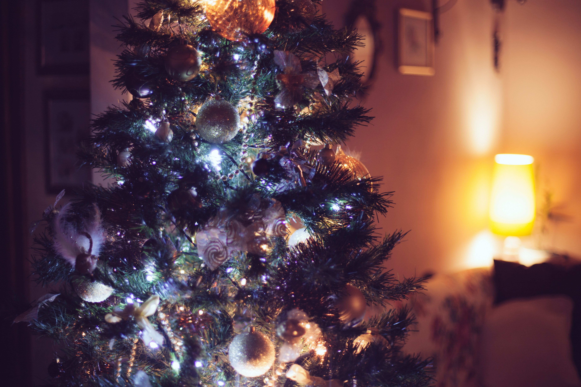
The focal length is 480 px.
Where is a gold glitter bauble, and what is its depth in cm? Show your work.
Position in the image: (251, 354)
Edge pixels: (229, 347), (273, 360)
Size in the image = sqrt((273 - 229)^2 + (360 - 347)^2) = 46 px
Physical size: about 7.6 cm
Depth = focal length * physical size / size in the image = 480 * 7.6 / 46 = 79.3 cm
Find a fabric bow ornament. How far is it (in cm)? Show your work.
Position in the image: (139, 318)
Edge pixels: (115, 307), (162, 336)
Size in the image = sqrt((162 - 115)^2 + (336 - 307)^2) = 55 px
Physical size: about 8.6 cm
Depth = focal length * physical size / size in the image = 480 * 8.6 / 55 = 75.1 cm
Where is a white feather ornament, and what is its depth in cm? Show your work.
Position in the image: (79, 239)
Edge pixels: (69, 203), (87, 273)
Size in the image = sqrt((87 - 69)^2 + (273 - 203)^2) = 72 px
Physical size: about 12.7 cm
Depth = focal length * physical size / size in the image = 480 * 12.7 / 72 = 84.7 cm
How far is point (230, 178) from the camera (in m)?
0.894
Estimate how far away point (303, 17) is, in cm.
90.6
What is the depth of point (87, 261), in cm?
80.6
